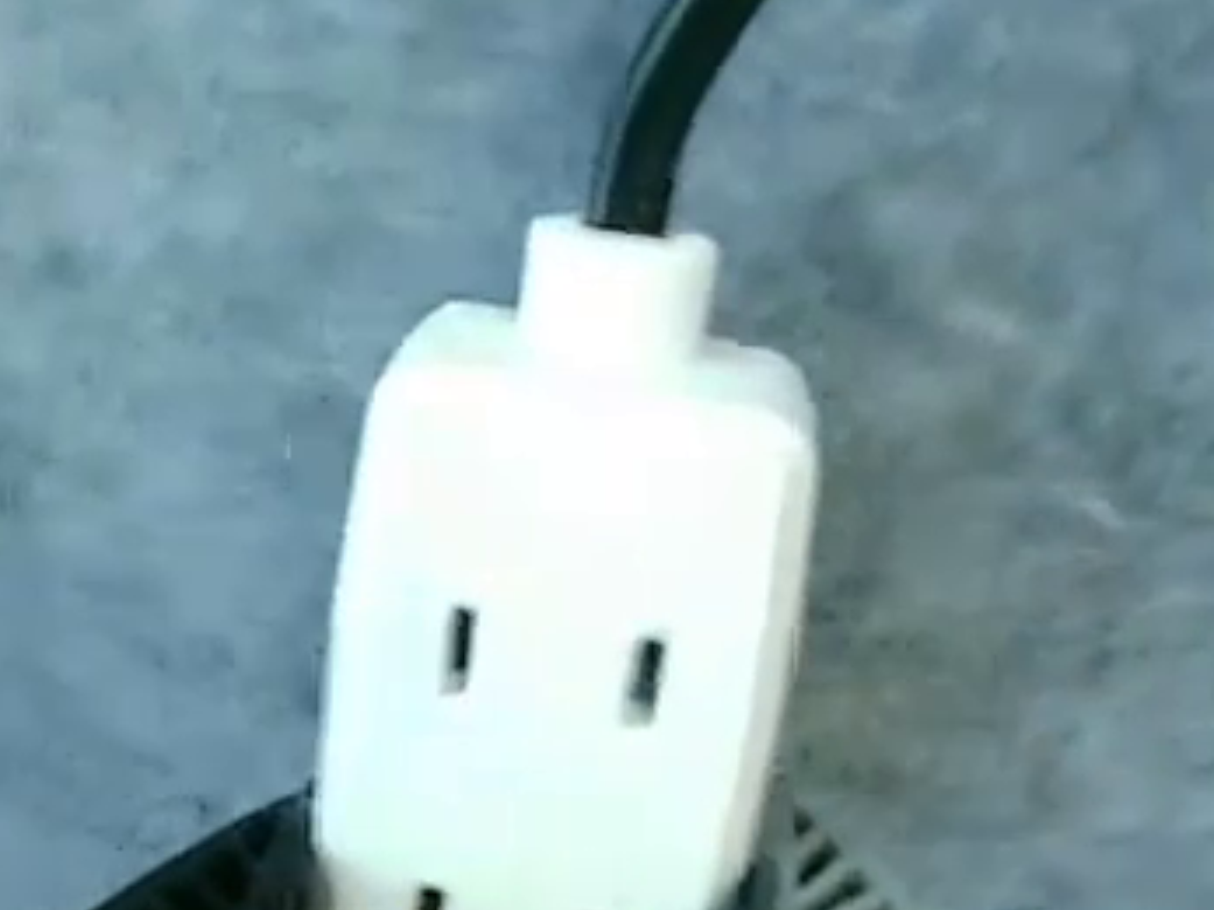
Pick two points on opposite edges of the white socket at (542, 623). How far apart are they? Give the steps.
Actual size ≈ 3.3 cm
Edges: (337, 588), (792, 666)
Size in pixels = √((792 - 337)² + (666 - 588)²) = 462 px
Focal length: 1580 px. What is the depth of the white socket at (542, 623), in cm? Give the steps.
Depth = focal length × actual size / size in pixels = 1580 × 3.3 / 462 = 11.3 cm
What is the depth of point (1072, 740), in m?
0.134
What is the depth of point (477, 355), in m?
0.110
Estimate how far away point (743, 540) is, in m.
0.107
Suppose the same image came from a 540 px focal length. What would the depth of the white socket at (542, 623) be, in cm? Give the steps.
Depth = focal length × actual size / size in pixels = 540 × 3.3 / 462 = 3.9 cm
